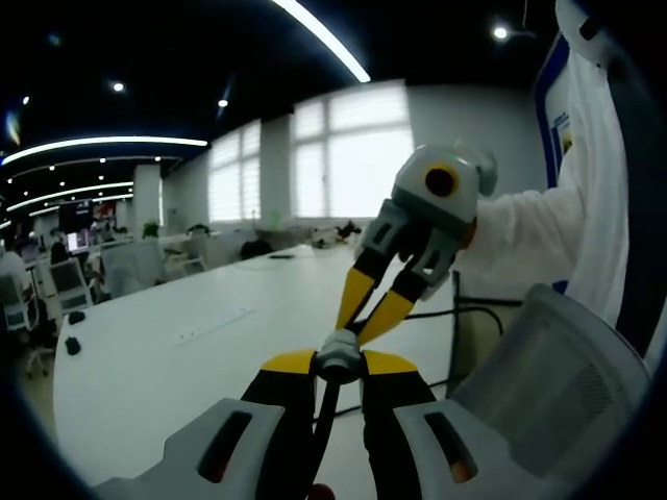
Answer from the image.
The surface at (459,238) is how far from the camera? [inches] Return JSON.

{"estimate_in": 7.1}

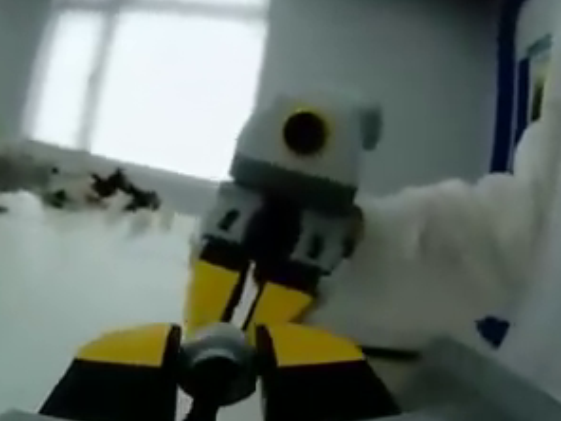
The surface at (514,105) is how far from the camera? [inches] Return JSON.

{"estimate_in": 84.1}

